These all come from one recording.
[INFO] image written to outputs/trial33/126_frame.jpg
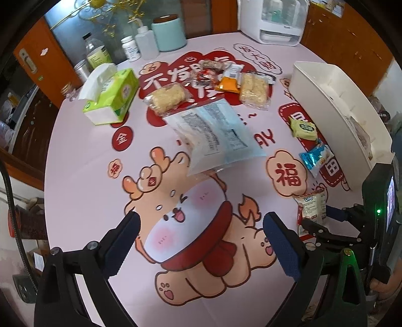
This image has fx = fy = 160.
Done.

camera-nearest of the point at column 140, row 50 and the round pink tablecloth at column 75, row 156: the round pink tablecloth at column 75, row 156
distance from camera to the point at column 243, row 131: 25.3 centimeters
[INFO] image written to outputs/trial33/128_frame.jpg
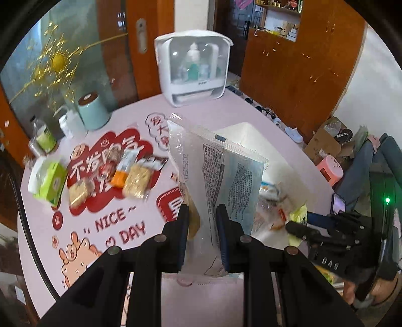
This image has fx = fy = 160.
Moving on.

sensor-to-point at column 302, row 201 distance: 32.0 centimeters
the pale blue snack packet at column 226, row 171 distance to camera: 12.6 centimeters
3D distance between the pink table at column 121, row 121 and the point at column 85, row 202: 34.4 centimeters
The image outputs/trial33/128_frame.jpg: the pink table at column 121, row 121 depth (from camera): 53.3 centimeters
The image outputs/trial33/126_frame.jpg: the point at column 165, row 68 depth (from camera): 37.4 centimeters
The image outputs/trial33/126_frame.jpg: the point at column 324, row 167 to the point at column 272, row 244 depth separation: 14.5 centimeters
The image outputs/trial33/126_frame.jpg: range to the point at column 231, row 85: 29.7 centimeters
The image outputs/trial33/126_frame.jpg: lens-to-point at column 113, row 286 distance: 18.7 centimeters
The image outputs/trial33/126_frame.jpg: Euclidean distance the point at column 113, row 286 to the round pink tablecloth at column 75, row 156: 30.8 centimeters
